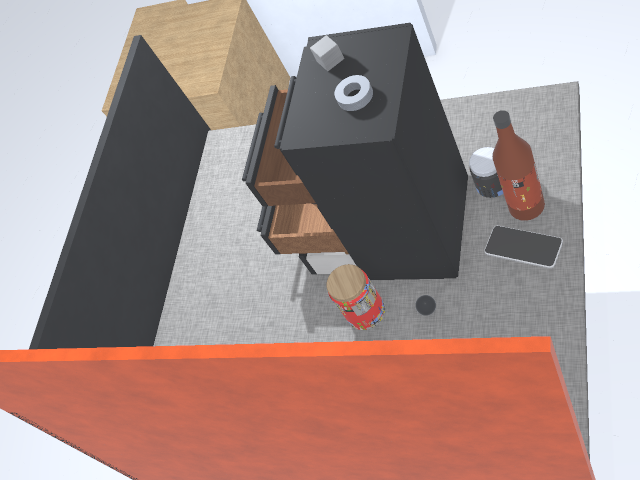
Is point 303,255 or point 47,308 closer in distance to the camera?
point 47,308

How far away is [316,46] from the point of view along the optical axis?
148.7 centimetres

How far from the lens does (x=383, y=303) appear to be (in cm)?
174.3

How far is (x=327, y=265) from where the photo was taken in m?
1.811

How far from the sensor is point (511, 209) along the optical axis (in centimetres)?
173.6

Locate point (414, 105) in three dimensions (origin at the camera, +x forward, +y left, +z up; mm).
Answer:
(1478, -169, 240)

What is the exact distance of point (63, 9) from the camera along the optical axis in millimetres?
4574

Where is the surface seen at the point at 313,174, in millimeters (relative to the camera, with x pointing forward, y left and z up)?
(1486, 12, 118)

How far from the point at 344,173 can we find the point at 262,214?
0.394 m

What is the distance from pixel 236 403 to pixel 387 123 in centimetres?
51.9

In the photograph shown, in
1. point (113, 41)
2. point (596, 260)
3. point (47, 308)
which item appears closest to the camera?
point (47, 308)

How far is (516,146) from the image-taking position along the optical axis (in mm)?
1575

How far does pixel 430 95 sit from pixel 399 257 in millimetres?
336

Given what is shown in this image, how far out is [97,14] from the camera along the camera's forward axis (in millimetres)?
4428

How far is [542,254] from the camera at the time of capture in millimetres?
1682

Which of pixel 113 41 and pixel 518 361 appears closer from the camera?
pixel 518 361

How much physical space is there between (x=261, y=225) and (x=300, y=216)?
0.302 ft
